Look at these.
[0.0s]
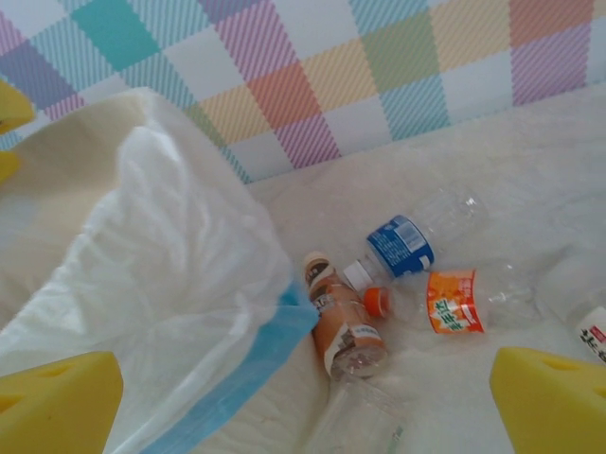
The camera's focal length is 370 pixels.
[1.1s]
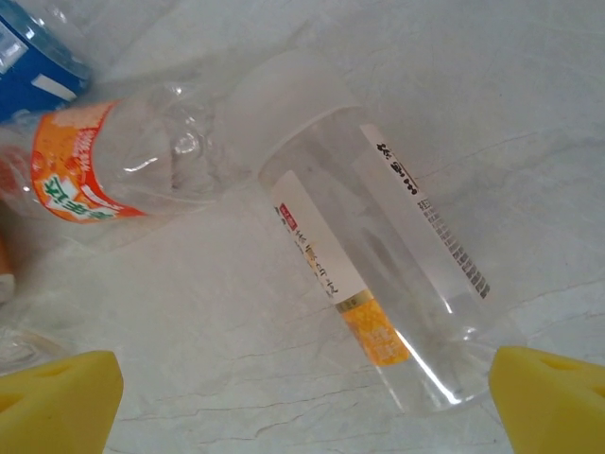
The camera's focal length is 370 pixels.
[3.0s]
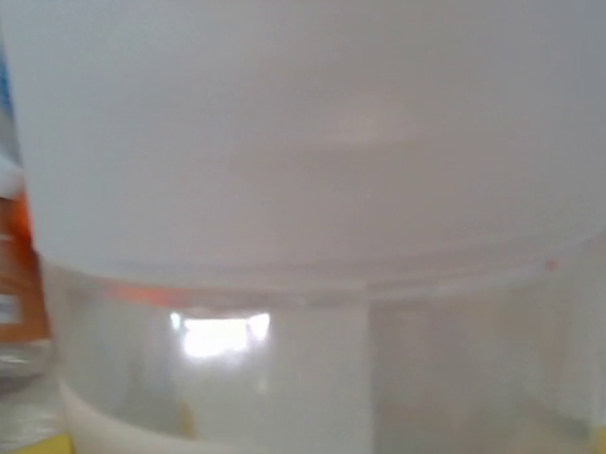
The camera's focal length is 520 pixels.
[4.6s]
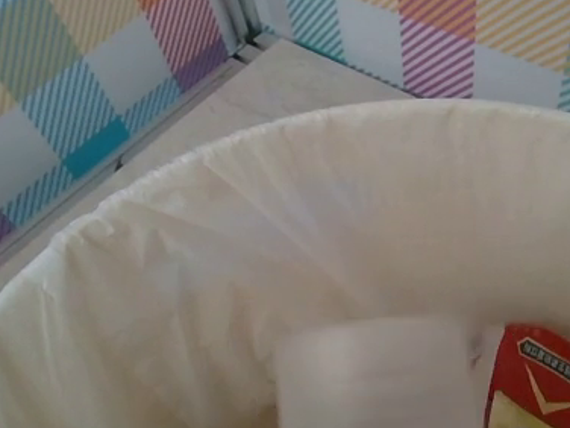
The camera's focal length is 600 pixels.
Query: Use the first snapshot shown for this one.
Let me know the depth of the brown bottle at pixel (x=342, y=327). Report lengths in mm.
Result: 345 millimetres
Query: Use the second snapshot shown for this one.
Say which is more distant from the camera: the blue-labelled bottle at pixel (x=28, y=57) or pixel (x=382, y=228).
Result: the blue-labelled bottle at pixel (x=28, y=57)
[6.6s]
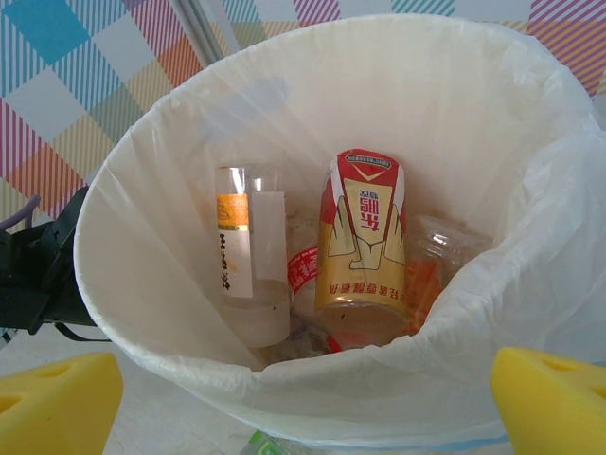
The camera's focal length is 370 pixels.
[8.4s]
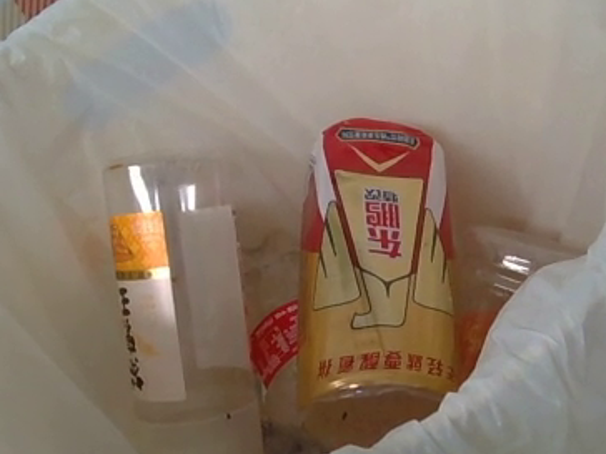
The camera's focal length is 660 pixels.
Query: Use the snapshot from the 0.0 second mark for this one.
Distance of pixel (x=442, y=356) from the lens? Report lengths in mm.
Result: 349 millimetres
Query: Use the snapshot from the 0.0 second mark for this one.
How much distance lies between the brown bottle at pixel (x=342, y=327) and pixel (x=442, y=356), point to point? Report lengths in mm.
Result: 99 millimetres
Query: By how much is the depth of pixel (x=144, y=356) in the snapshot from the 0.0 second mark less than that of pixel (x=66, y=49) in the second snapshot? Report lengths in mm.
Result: 51 millimetres
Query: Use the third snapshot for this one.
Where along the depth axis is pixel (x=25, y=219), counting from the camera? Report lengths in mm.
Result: 254 millimetres
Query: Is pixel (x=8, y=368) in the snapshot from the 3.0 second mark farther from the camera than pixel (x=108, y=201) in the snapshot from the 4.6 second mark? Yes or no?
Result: yes
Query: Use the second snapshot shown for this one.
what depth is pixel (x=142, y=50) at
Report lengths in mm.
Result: 226 millimetres
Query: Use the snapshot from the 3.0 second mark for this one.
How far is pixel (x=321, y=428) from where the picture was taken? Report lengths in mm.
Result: 42 millimetres
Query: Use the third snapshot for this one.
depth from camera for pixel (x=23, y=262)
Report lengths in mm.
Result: 238 millimetres
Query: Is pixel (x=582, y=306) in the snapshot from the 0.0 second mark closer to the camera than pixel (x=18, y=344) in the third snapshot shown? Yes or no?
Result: no
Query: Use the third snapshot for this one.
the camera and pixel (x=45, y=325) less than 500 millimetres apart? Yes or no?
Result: yes
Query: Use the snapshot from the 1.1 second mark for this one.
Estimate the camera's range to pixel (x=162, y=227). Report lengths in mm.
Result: 213 millimetres
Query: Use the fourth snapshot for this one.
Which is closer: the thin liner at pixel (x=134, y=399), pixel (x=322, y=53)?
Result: the thin liner at pixel (x=134, y=399)
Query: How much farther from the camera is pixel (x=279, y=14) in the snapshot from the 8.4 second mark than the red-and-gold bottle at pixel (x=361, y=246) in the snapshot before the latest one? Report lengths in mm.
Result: 49 millimetres
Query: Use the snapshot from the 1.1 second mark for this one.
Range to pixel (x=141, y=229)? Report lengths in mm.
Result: 215 millimetres
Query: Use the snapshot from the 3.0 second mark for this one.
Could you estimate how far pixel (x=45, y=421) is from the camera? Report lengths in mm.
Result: 252 millimetres
